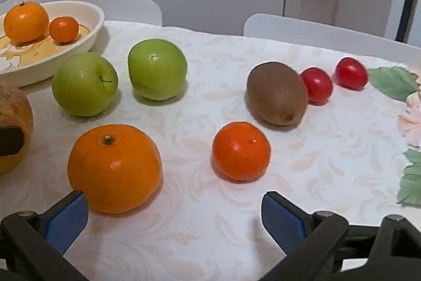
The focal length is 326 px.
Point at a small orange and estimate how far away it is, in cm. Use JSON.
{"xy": [240, 150], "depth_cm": 20.0}
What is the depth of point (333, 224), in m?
0.084
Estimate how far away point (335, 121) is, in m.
0.254
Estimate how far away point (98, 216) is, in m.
0.196
